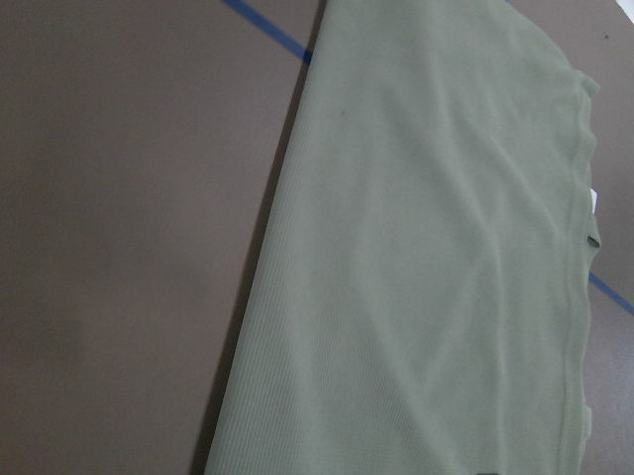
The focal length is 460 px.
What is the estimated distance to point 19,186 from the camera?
0.650 feet

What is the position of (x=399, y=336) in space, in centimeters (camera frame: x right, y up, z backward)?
(5.4, -6.4, -30.4)

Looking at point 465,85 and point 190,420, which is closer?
point 190,420

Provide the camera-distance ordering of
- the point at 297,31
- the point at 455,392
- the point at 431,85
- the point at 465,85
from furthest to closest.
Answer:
the point at 465,85
the point at 431,85
the point at 455,392
the point at 297,31

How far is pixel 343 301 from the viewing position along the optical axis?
281 mm

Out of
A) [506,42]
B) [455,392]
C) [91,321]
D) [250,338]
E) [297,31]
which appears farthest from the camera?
[506,42]

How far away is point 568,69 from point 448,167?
0.847ft

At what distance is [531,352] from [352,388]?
0.189 metres

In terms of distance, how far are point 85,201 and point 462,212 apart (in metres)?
0.260

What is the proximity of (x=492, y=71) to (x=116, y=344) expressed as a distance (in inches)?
14.87

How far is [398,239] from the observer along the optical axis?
0.315 metres

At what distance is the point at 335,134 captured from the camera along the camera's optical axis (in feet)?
0.967

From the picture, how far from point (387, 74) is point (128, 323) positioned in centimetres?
23.9

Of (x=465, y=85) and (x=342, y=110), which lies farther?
(x=465, y=85)

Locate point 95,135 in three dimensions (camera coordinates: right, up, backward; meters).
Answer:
(-0.105, 0.050, -0.219)

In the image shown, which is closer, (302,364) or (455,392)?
(302,364)

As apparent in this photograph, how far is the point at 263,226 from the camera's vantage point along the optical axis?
0.857 ft

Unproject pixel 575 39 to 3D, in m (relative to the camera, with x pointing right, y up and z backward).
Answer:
(0.289, 0.226, -0.514)

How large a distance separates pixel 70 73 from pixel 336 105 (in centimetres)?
15.3

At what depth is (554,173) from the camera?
17.60 inches

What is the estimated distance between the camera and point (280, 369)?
0.792 ft

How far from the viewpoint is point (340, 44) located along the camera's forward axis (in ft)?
1.019

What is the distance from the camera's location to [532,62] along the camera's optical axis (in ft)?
1.493
